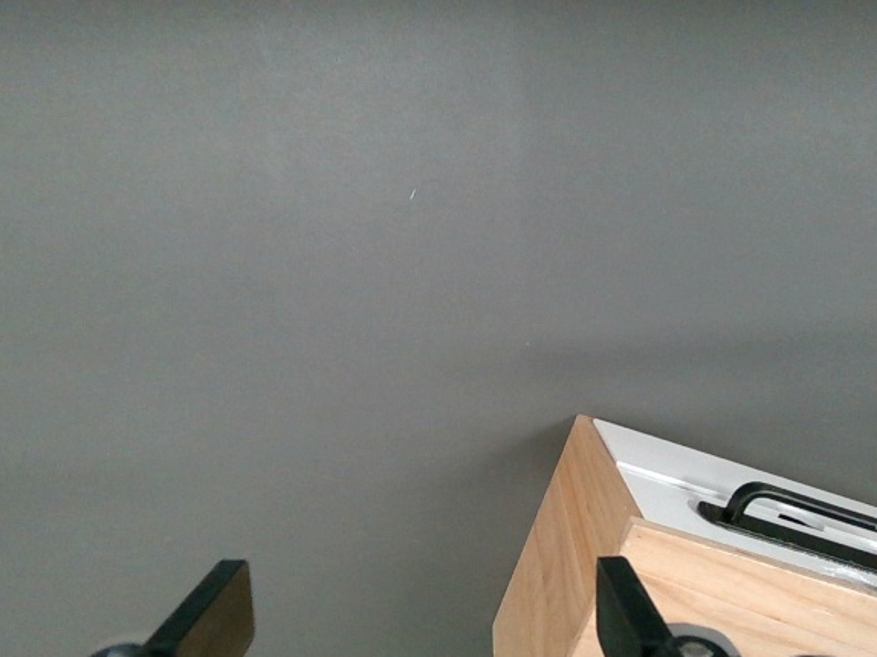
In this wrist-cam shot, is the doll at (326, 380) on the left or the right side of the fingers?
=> This photo doesn't show any doll.
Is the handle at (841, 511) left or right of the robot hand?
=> Right.
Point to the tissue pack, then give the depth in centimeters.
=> No tissue pack in view, so I can't say.
